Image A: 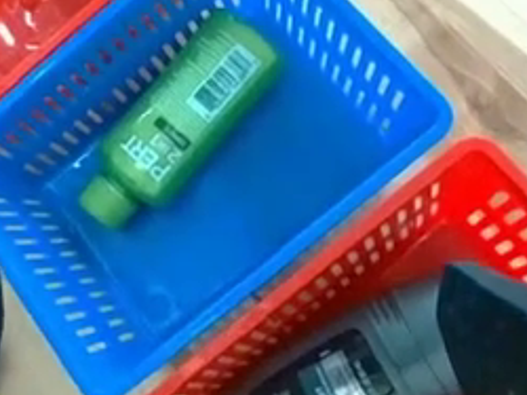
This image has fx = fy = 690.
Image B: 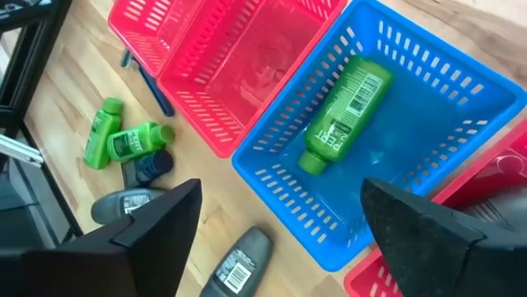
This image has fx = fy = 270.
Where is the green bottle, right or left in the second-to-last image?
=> left
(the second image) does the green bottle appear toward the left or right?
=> right
